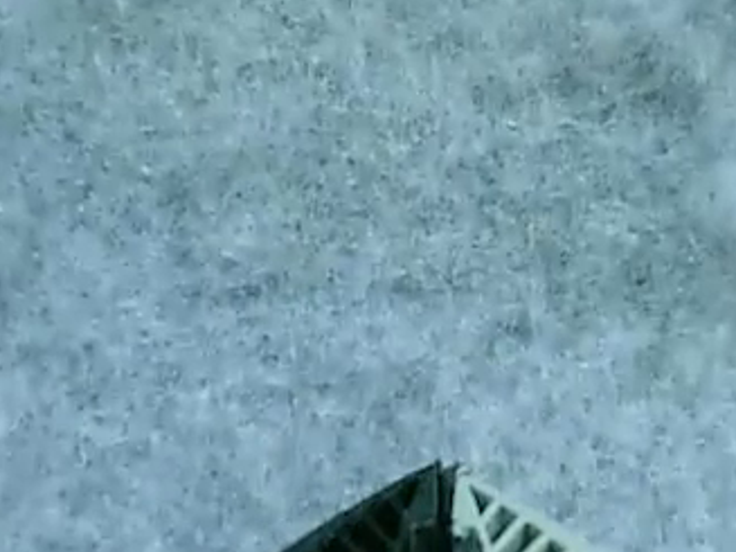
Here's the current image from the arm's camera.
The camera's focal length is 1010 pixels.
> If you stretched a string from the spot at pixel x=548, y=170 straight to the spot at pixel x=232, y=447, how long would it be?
5.9 centimetres
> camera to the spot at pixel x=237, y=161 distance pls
15.4 centimetres
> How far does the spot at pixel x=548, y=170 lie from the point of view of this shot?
14.5 centimetres
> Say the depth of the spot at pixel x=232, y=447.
14.4 centimetres
